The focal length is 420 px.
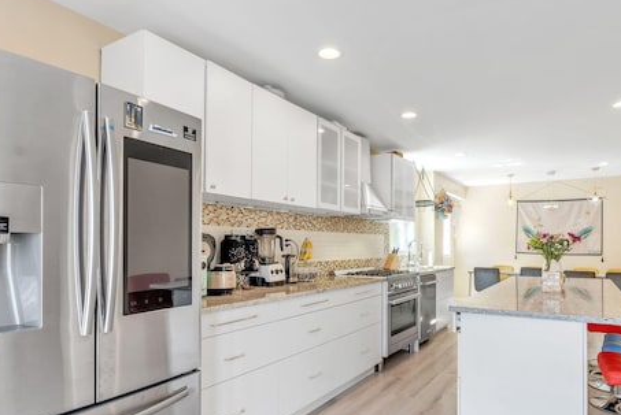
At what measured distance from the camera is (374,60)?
2.86m

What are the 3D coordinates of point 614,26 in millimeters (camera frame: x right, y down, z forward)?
(1712, -1013, 2310)

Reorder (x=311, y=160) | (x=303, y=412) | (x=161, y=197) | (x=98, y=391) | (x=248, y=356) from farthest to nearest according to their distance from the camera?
(x=311, y=160) > (x=303, y=412) > (x=248, y=356) > (x=161, y=197) > (x=98, y=391)

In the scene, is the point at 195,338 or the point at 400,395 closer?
the point at 195,338

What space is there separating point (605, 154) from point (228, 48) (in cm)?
536

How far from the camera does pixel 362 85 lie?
3.30m

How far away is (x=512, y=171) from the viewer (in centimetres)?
699

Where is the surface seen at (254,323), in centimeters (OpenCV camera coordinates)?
(-32, 68, 242)

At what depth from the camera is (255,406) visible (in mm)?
2394

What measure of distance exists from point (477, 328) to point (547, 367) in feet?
1.24

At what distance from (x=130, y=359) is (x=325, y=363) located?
5.77ft

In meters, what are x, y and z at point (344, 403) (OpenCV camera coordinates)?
(0.27, 1.51, 3.13)

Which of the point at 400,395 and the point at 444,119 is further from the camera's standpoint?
the point at 444,119

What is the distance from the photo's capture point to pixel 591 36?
2.42m

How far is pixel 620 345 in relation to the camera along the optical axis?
7.16 feet

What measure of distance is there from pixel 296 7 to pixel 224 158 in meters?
0.98

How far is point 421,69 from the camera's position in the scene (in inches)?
117

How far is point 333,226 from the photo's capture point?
4581 mm

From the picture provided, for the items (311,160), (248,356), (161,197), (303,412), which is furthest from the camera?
(311,160)

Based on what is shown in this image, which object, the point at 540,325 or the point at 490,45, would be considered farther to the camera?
the point at 490,45

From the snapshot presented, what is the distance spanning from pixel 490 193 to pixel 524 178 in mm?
948

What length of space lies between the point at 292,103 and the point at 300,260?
145cm

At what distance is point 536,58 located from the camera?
8.92ft
